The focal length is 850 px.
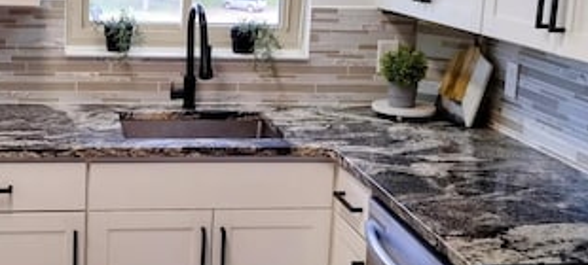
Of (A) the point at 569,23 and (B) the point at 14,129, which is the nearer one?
(A) the point at 569,23

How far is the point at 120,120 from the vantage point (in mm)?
2729

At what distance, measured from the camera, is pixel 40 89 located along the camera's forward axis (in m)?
2.83

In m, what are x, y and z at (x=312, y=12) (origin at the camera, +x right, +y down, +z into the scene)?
(0.06, -0.43, 3.02)

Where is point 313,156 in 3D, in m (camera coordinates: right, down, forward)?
(0.05, 0.07, 2.47)

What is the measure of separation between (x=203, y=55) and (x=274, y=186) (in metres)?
0.52

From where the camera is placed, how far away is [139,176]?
2354 millimetres

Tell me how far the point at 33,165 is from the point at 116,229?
300 mm

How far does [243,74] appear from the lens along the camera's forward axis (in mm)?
3008

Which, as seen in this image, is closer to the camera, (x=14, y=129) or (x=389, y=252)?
(x=389, y=252)

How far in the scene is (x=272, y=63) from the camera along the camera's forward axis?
3031 millimetres

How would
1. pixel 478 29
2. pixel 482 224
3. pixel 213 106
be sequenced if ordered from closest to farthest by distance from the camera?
1. pixel 482 224
2. pixel 478 29
3. pixel 213 106

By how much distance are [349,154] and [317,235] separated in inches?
10.8

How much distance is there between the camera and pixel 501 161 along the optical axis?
242 cm

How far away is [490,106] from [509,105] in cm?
12

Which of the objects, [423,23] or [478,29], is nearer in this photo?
[478,29]

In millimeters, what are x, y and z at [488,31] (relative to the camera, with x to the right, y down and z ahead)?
(502, -266, 2273)

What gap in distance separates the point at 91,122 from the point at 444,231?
1.25 m

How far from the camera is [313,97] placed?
3099 mm

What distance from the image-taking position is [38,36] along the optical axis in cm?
278

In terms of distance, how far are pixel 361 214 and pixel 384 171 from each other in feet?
0.45

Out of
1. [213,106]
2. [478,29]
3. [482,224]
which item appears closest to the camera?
[482,224]

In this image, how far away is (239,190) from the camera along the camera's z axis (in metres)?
2.44
